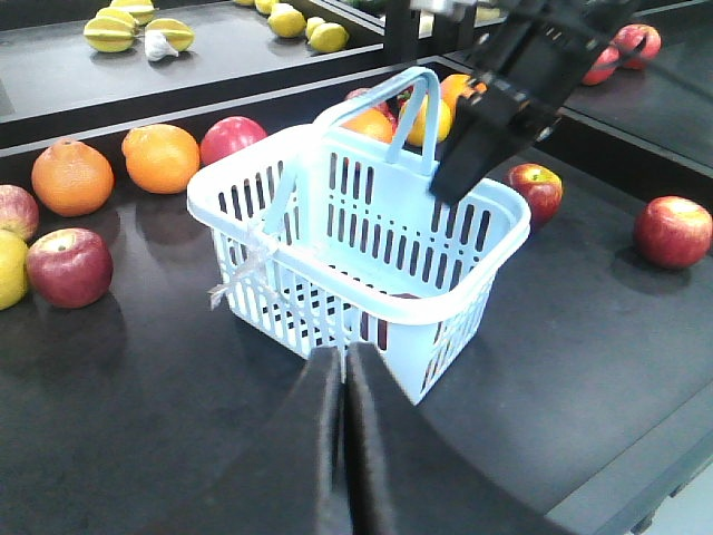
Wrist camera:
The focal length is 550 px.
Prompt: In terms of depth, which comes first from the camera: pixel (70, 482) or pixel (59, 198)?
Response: pixel (70, 482)

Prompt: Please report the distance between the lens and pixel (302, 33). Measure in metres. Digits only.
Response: 1.313

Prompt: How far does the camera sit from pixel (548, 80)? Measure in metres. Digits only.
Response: 0.334

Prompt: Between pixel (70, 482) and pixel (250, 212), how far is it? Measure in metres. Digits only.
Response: 0.295

